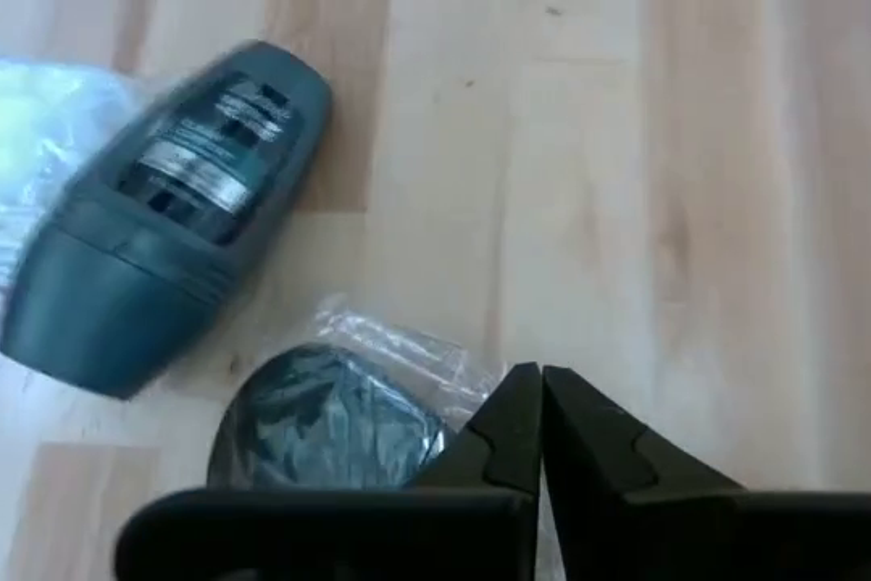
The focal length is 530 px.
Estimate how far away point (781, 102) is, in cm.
16.4
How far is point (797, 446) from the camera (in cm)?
13.7
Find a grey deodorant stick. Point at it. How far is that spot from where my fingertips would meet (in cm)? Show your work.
Where the fingertips would meet: at (541, 383), depth ≈ 10.9 cm
Grey deodorant stick: at (155, 242), depth ≈ 12.4 cm
Ahead = object depth − fingertip depth = 12.4 − 10.9 = 1.5 cm
Right of the fingertips ≈ -9.0 cm
Down from the fingertips ≈ -3.1 cm
Distance = √(ahead² + right² + down²) = √(1.5² + (-9.0)² + (-3.1)²) = 9.6 cm
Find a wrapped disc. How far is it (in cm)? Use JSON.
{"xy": [333, 439], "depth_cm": 14.1}
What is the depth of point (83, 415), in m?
0.15
